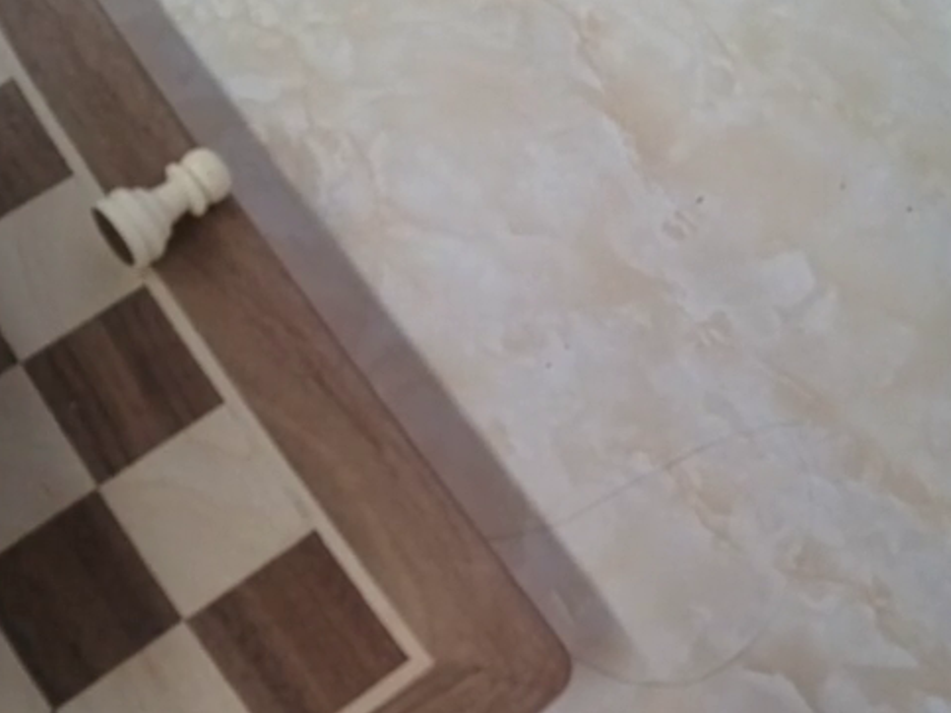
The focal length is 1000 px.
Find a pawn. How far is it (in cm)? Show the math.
Pixel: (136, 219)
Edges: (111, 246), (212, 152)
Size in pixels = √((212 − 111)² + (246 − 152)²) = 138 px
Real size ≈ 2.8 cm
Depth = focal length × real size / size in pixels = 1000 × 2.8 / 138 = 20.3 cm
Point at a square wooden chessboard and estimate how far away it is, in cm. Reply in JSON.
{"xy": [215, 633], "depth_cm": 17.9}
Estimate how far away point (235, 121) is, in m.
0.237
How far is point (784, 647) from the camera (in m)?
0.224
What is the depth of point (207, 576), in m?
0.182
